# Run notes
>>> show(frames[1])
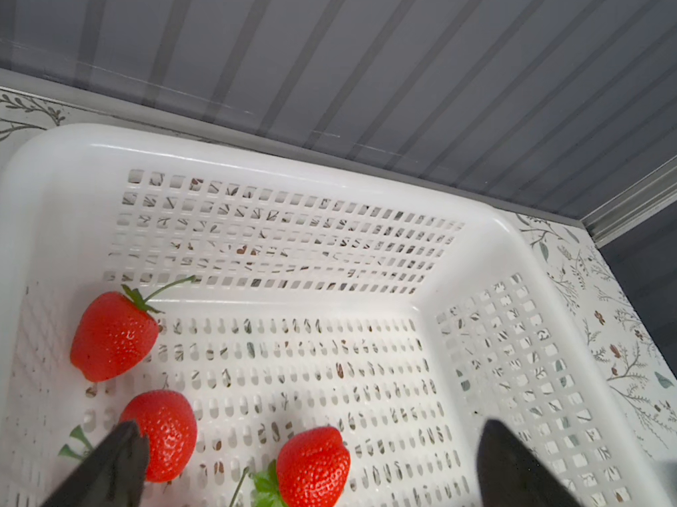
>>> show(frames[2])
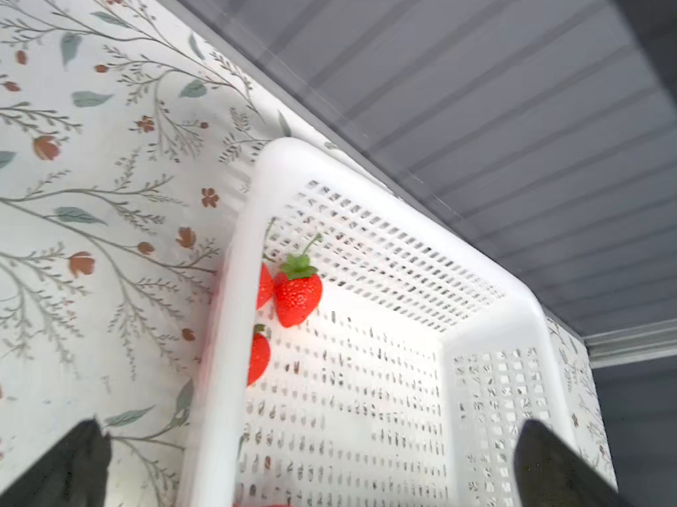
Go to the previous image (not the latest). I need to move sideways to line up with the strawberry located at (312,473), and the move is 0.1 inches to the right.
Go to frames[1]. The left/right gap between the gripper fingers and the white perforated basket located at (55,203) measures 4.4 inches to the left.
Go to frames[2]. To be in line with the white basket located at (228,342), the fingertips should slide 1.4 inches to the left.
